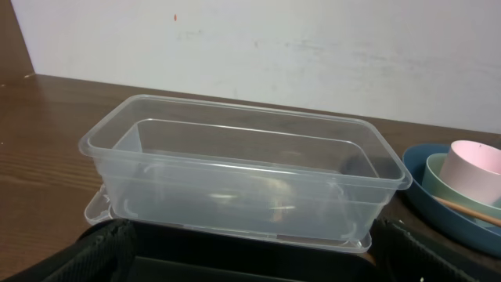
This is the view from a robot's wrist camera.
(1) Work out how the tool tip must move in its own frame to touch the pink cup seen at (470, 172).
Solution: It's 26.4 cm right, 9.5 cm down and 18.6 cm forward.
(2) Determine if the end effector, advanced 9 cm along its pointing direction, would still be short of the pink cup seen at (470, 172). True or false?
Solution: true
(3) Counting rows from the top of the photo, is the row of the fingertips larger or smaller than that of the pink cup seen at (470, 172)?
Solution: The row number is larger for the fingertips.
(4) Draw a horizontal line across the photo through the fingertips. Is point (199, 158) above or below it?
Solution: In the photo, point (199, 158) is above the fingertips.
